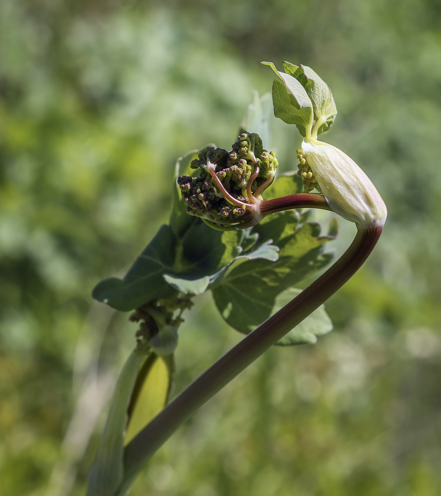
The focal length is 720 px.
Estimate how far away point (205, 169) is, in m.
0.178
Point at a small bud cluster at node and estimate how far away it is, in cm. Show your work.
Position in the image: (228, 180)
Endpoints: (187, 212), (265, 150)
Size in pixels = sqrt((265 - 187)**2 + (212 - 150)**2) = 100 px
True size ~ 2.4 cm
Distance from the camera = focal length * true size / size in pixels = 720 * 2.4 / 100 = 17.3 cm
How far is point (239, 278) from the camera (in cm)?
23.1
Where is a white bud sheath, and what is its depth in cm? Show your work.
Position in the image: (344, 185)
Endpoints: (304, 141), (381, 225)
Size in pixels = sqrt((381 - 304)**2 + (225 - 141)**2) = 114 px
True size ~ 2.7 cm
Distance from the camera = focal length * true size / size in pixels = 720 * 2.7 / 114 = 17.1 cm
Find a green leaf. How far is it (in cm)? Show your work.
Position in the image: (268, 276)
Endpoints: (225, 319), (316, 223)
Size in pixels = sqrt((316 - 225)**2 + (319 - 223)**2) = 132 px
True size ~ 4.2 cm
Distance from the camera = focal length * true size / size in pixels = 720 * 4.2 / 132 = 22.9 cm
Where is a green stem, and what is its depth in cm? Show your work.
Position in the image: (246, 355)
Endpoints: (119, 490), (380, 230)
Size in pixels = sqrt((380 - 119)**2 + (490 - 230)**2) = 368 px
True size ~ 9.7 cm
Distance from the camera = focal length * true size / size in pixels = 720 * 9.7 / 368 = 19.0 cm
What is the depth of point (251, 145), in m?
0.178
